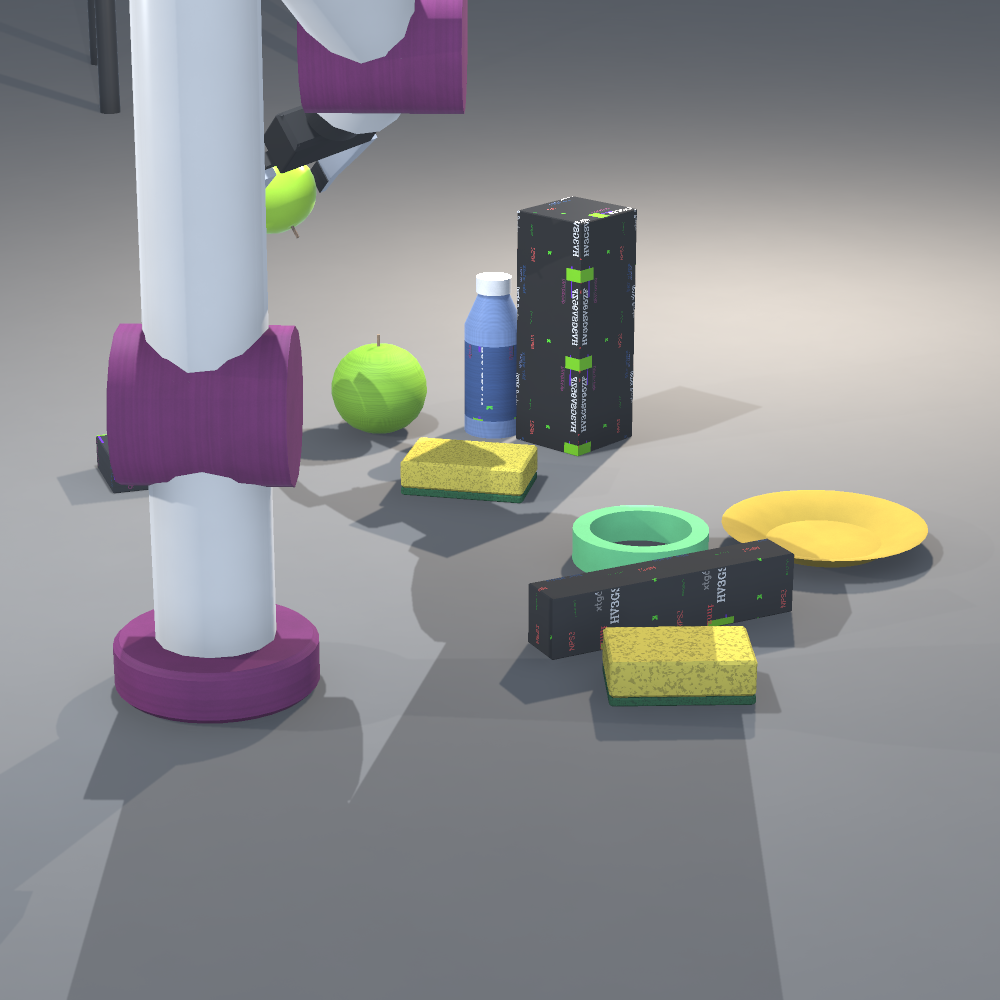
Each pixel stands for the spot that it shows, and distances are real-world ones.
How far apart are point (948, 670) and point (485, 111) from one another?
1.940 m

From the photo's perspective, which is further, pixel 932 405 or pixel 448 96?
pixel 932 405

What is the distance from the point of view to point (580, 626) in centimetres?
170.9

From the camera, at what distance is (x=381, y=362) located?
6.974ft

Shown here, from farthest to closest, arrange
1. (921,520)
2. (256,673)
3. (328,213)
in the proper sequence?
(328,213), (921,520), (256,673)

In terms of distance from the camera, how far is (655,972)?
1.323 meters

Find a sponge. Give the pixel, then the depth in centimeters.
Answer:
[679,666], 162.8 centimeters

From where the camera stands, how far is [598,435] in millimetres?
2121

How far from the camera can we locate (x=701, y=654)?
5.380 ft

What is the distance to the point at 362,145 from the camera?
6.314 feet

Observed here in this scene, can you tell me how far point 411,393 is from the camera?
213.1cm

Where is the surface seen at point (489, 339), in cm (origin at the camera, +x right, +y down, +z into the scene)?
(-0.9, -13.4, 212.2)

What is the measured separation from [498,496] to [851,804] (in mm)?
567

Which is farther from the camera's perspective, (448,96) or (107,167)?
(107,167)

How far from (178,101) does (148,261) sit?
0.104 metres

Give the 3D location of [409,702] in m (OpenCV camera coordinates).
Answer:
(-0.059, 0.131, 1.642)

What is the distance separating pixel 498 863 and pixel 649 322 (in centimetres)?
113.4

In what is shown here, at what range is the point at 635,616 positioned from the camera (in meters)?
1.728
